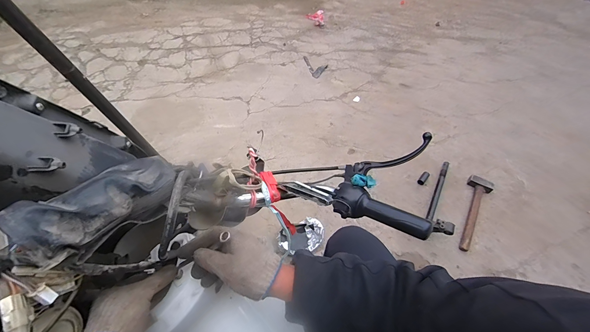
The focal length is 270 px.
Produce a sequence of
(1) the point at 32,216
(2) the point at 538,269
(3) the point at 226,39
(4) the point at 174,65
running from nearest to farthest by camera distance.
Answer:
(1) the point at 32,216, (2) the point at 538,269, (4) the point at 174,65, (3) the point at 226,39

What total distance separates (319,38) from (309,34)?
0.276 ft

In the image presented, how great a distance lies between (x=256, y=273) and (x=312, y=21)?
6.546 feet

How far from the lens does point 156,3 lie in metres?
2.09

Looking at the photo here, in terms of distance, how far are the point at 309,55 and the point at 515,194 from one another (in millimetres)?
1292

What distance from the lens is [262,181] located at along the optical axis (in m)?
0.47

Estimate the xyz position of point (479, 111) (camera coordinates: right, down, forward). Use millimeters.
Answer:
(954, -281, 1415)

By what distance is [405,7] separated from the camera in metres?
2.18

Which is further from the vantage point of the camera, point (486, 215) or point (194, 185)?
point (486, 215)

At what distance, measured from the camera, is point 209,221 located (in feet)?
1.68

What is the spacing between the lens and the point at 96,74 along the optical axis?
1.56 m

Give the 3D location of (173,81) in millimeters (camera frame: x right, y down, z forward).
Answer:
(-677, -466, 1516)

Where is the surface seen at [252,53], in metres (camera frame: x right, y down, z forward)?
(-0.265, -0.702, 1.702)

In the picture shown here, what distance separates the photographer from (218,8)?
2.07 meters

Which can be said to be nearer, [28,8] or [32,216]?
[32,216]

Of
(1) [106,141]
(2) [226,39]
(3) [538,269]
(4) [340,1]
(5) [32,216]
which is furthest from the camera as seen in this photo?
(4) [340,1]

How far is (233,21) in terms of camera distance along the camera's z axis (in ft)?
6.43

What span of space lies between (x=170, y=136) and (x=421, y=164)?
3.824 feet

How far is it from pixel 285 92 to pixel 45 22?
1846 mm

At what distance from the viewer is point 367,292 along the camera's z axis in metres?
0.38

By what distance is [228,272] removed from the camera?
1.176 feet

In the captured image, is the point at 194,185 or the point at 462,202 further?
the point at 462,202

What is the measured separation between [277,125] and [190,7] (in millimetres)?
1415
